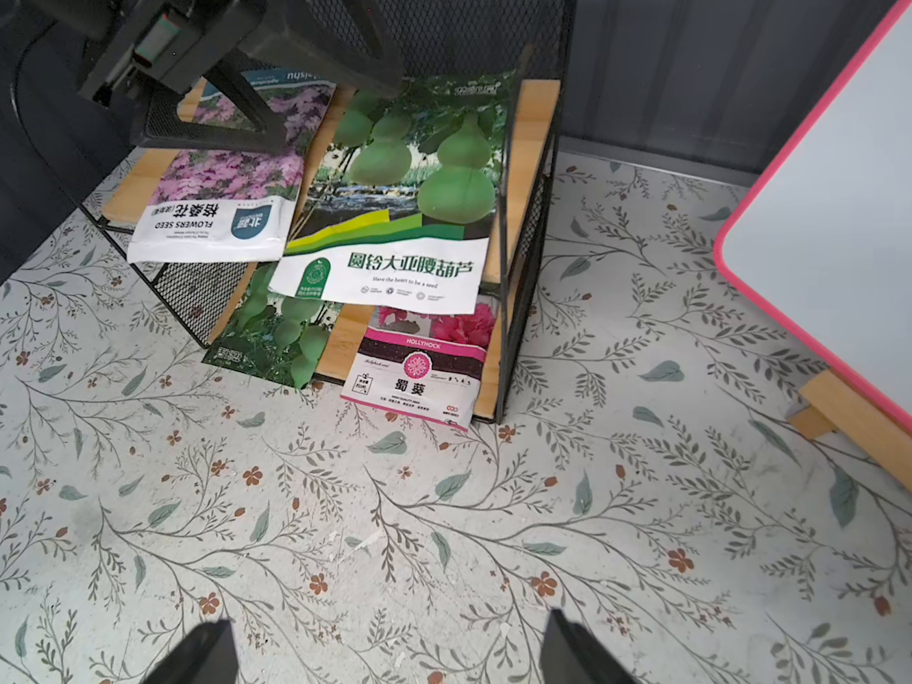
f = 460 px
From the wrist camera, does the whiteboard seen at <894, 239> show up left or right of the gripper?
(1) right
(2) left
(1)
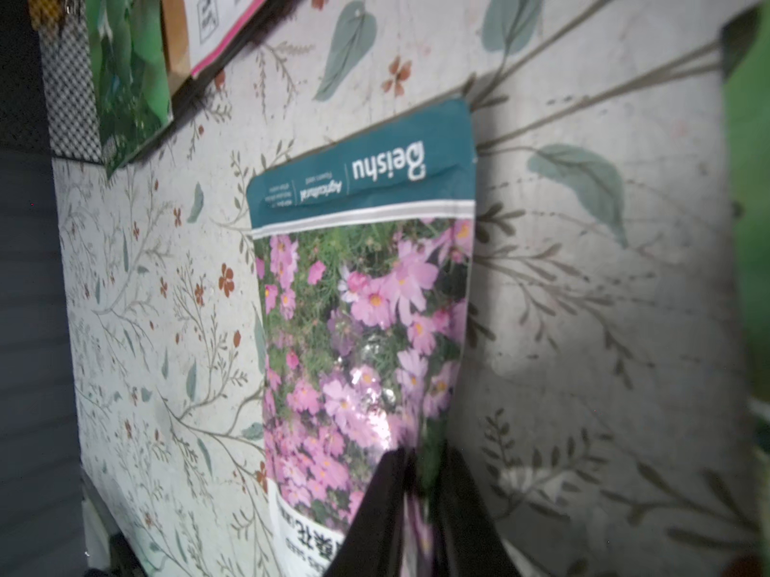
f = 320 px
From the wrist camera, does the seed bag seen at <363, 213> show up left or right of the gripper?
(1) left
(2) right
(1)
